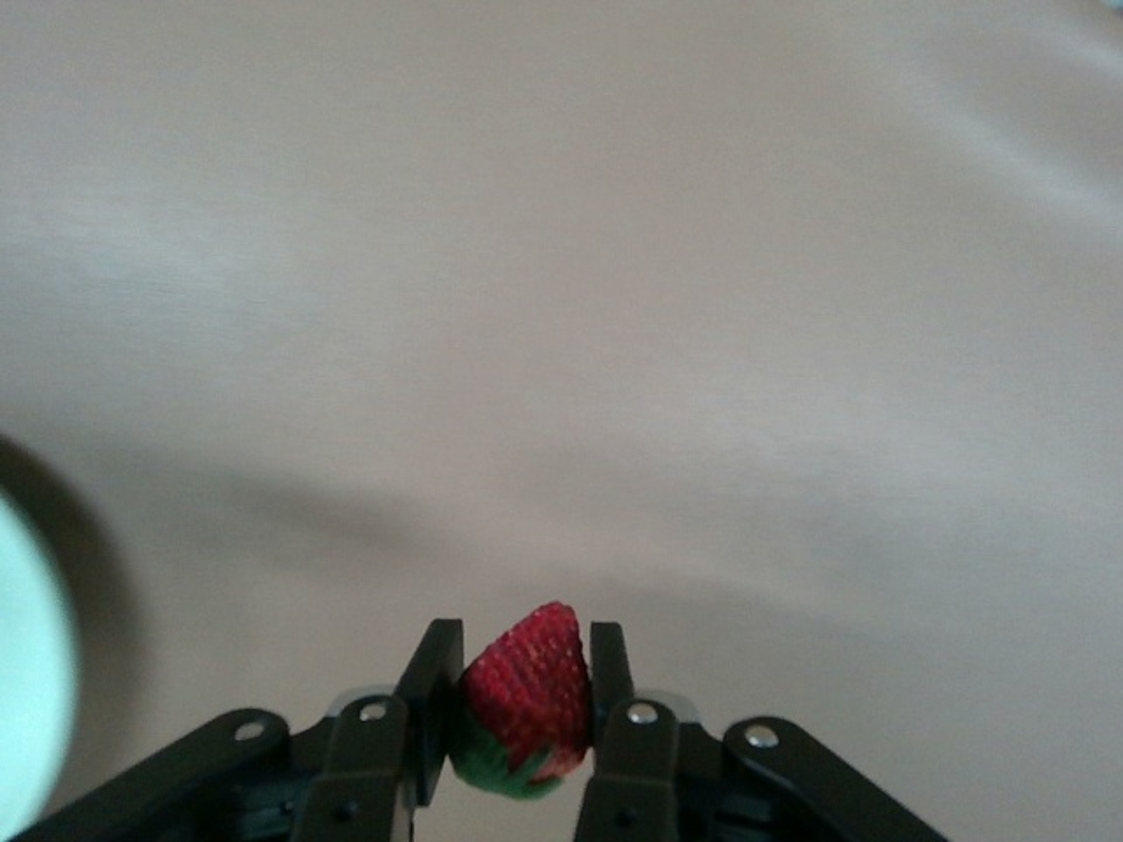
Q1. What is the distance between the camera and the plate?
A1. 24.8 centimeters

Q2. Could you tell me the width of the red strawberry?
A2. 2.7 centimeters

